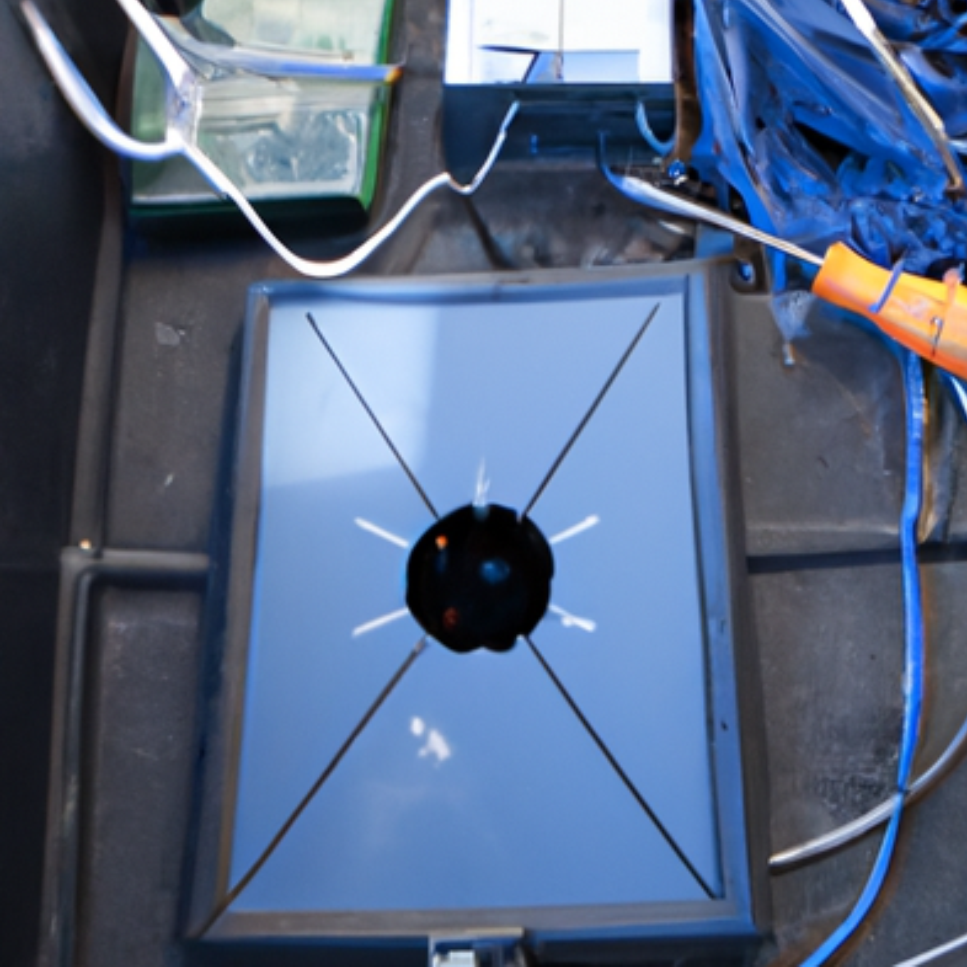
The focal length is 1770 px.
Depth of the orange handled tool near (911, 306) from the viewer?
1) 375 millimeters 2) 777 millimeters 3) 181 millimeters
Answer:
2) 777 millimeters
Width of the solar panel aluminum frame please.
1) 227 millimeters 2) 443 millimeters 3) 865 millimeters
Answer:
1) 227 millimeters
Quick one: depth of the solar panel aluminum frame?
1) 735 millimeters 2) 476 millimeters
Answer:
1) 735 millimeters
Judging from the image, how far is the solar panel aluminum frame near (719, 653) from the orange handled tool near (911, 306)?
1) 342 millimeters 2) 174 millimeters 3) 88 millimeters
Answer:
2) 174 millimeters
